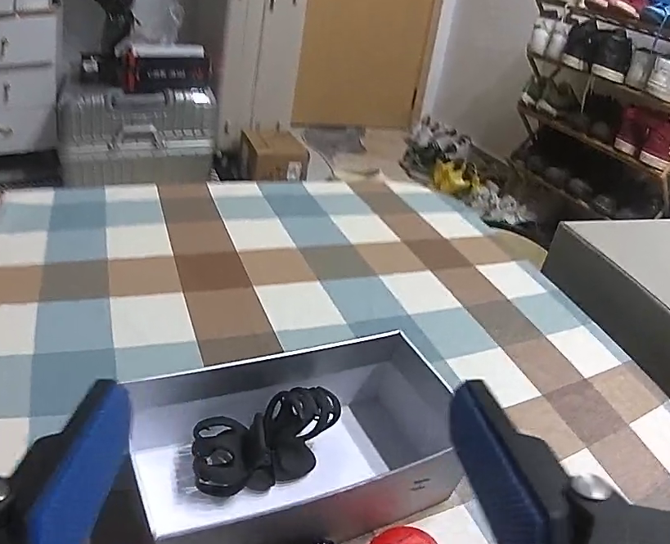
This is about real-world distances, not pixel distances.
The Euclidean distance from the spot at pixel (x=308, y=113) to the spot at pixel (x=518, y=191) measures 1063 millimetres.
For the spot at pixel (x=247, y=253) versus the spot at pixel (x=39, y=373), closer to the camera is the spot at pixel (x=39, y=373).
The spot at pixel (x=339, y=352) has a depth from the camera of 308 millimetres.
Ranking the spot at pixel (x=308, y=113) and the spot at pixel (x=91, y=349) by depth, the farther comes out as the spot at pixel (x=308, y=113).
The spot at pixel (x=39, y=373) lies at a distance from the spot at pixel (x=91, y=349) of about 45 millimetres.
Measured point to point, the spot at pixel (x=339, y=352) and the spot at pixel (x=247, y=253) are 218 millimetres apart.
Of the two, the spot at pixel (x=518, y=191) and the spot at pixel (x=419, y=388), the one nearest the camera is the spot at pixel (x=419, y=388).
